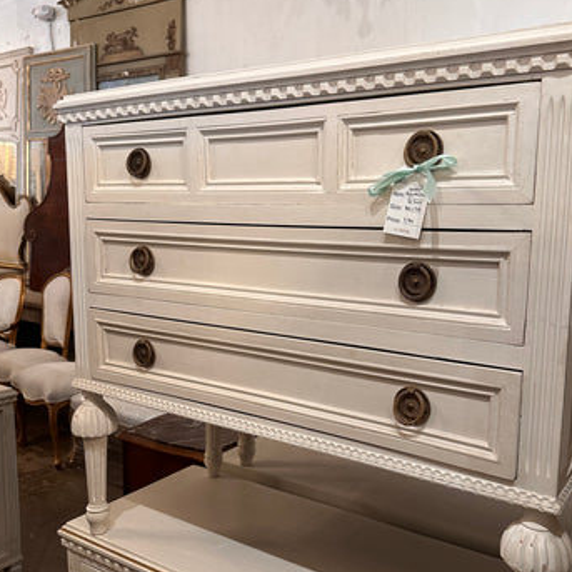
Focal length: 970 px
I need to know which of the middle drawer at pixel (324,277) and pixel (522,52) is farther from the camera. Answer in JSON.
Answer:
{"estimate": "middle drawer at pixel (324,277)"}
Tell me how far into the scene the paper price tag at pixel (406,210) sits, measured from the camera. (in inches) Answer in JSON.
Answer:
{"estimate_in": 60.1}
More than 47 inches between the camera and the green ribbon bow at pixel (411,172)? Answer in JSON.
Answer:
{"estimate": true}
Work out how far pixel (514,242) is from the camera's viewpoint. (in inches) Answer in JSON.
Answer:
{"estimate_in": 56.8}
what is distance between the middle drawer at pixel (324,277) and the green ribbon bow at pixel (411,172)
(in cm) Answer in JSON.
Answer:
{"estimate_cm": 25.2}
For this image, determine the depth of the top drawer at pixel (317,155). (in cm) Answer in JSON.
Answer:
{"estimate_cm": 162.4}
